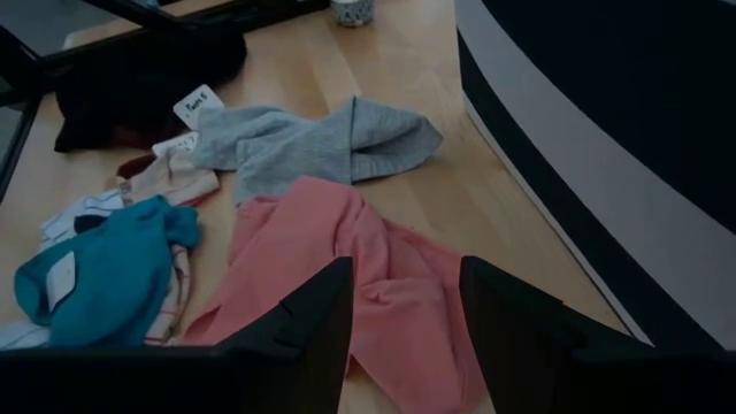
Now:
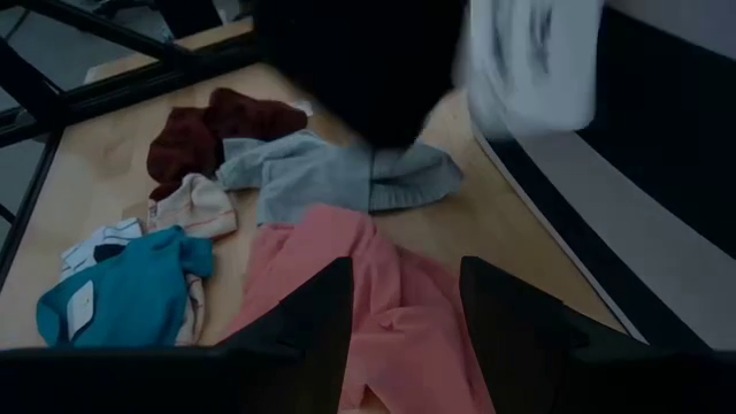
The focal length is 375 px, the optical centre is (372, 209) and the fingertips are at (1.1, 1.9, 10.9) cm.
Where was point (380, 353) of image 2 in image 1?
[367, 325]
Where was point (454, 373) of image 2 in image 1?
[440, 345]
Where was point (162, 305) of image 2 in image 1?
[146, 276]
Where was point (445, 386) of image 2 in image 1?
[431, 358]
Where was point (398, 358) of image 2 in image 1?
[385, 330]
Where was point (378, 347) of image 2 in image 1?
[365, 319]
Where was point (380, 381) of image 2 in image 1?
[366, 352]
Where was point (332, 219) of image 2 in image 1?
[319, 193]
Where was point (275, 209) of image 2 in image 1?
[254, 188]
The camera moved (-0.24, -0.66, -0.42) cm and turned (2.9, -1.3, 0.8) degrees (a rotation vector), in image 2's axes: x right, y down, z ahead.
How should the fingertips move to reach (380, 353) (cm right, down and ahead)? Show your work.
In image 1: (367, 325)
Lens distortion: small
With the camera's turn undone = (367, 325) rotated by (-2.9, 1.3, -0.8) degrees = (377, 346)
Disparity in y = 346 - 353 = -7 px, too small to triangulate
Estimated depth ~ 24.1 cm
Right of the camera = (x - centre x) * depth / focal length = (380 - 372) * 24.1 / 375 = 0.5 cm
Down from the camera = (y - centre y) * depth / focal length = (353 - 209) * 24.1 / 375 = 9.3 cm
From the fingertips = (right, down, depth) - fingertips = (0.5, 9.3, 24.1) - (1.1, 1.9, 10.9) = (-0.6, 7.4, 13.2) cm
Between the fingers? no
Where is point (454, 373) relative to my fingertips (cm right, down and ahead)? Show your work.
In image 1: (440, 345)
Lens distortion: small
With the camera's turn undone = (440, 345) rotated by (-2.9, 1.3, -0.8) degrees = (452, 367)
Disparity in y = 367 - 373 = -6 px, too small to triangulate
Estimated depth ~ 23.5 cm
Right of the camera = (x - centre x) * depth / focal length = (454 - 372) * 23.5 / 375 = 5.1 cm
Down from the camera = (y - centre y) * depth / focal length = (373 - 209) * 23.5 / 375 = 10.3 cm
From the fingertips = (right, down, depth) - fingertips = (5.1, 10.3, 23.5) - (1.1, 1.9, 10.9) = (4.0, 8.4, 12.6) cm
Between the fingers? no
